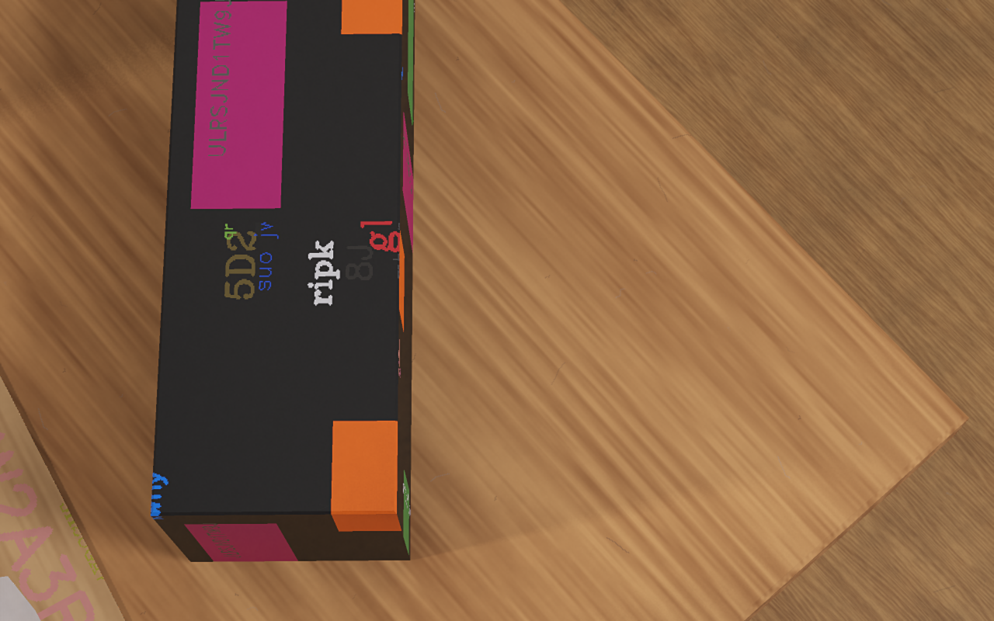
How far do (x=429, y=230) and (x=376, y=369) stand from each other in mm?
100

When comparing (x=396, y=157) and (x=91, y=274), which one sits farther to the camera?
(x=91, y=274)

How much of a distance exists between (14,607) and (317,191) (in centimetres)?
16.9

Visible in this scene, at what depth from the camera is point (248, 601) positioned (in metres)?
0.614

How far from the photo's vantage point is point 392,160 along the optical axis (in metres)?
0.582

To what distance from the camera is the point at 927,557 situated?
151.5cm

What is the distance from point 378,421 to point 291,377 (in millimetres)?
29

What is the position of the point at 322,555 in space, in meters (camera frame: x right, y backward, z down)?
(-0.054, -0.608, 0.077)

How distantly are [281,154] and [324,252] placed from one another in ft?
0.113

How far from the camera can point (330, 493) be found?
21.70 inches

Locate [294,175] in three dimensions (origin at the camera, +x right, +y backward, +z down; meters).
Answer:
(-0.060, -0.581, -0.040)

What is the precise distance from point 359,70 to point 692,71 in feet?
3.551

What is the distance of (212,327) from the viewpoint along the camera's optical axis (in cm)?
56.7

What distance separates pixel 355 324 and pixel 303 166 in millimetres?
52

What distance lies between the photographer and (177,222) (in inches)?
22.72

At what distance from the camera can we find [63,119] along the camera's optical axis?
66.6cm

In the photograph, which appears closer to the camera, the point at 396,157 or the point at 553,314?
the point at 396,157

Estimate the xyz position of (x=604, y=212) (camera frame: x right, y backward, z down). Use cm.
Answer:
(3.6, -65.3, -3.3)

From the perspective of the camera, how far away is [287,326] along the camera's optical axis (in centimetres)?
56.7

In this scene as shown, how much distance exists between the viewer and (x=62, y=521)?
2.039 feet
